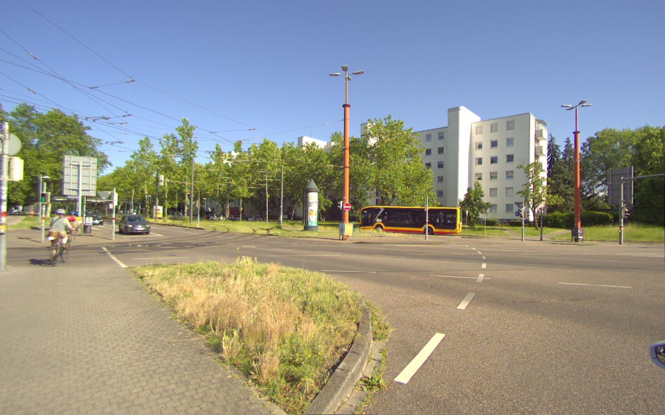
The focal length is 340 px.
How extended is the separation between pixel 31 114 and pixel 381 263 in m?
75.5

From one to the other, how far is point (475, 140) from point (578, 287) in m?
61.3

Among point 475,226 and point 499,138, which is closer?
point 475,226

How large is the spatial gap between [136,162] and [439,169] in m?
60.7

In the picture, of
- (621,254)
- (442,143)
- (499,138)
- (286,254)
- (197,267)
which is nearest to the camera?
(197,267)

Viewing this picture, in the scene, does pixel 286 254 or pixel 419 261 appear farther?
pixel 286 254

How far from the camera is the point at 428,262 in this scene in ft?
35.3

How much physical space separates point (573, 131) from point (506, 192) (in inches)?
1100

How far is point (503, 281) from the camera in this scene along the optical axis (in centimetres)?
779

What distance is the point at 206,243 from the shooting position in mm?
17662

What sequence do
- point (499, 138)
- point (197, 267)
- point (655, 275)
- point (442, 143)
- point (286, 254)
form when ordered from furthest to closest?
point (442, 143) > point (499, 138) > point (286, 254) > point (655, 275) > point (197, 267)

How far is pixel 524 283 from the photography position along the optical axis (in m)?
7.51

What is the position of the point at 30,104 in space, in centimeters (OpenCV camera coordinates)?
(-5397, -1806, 6048)

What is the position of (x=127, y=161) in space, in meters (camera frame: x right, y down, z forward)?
(-34.43, -7.78, 56.61)

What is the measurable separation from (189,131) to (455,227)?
35.9 meters

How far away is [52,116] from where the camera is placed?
60.0 meters

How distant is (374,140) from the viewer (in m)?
49.0

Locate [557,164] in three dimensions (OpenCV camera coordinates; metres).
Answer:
(48.19, -9.48, 73.95)

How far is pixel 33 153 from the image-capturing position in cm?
5830

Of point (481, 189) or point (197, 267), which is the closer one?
point (197, 267)

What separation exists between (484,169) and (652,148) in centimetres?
2634

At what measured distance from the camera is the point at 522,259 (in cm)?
1231

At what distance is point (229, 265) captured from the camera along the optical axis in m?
7.50
